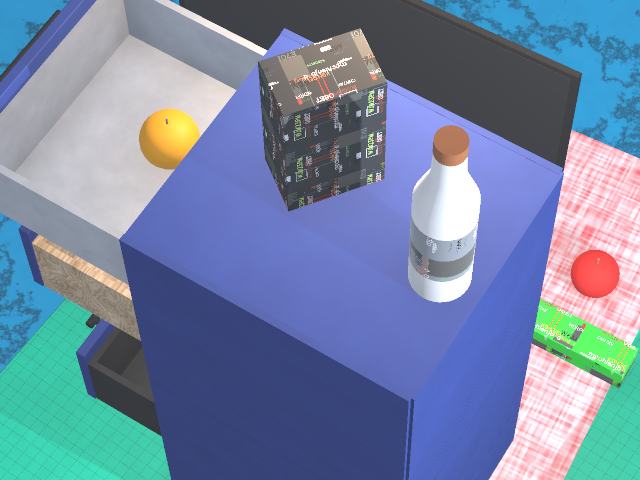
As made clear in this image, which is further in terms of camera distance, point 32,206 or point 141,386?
point 141,386

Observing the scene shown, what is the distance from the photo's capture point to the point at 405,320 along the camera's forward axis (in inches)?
67.53

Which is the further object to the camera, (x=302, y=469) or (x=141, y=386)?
(x=141, y=386)

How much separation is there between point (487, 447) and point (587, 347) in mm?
255

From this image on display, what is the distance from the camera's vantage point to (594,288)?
7.894ft

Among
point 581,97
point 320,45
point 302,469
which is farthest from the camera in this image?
point 581,97

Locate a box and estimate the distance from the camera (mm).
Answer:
(583,344), 2371 mm

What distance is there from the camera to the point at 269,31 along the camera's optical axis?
234.2 cm

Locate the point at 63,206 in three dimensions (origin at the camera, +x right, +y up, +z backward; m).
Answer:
(-0.252, 0.033, -1.819)

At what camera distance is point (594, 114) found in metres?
3.58

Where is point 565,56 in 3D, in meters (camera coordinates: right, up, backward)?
(0.484, 0.362, -3.651)

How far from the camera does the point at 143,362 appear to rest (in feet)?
7.40

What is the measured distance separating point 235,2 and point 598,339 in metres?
0.63

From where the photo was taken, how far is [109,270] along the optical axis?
1.88 metres

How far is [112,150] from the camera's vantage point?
195.9 centimetres

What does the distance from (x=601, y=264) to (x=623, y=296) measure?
70 mm

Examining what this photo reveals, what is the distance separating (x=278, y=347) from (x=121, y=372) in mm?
540

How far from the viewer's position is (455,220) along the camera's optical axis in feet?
5.25
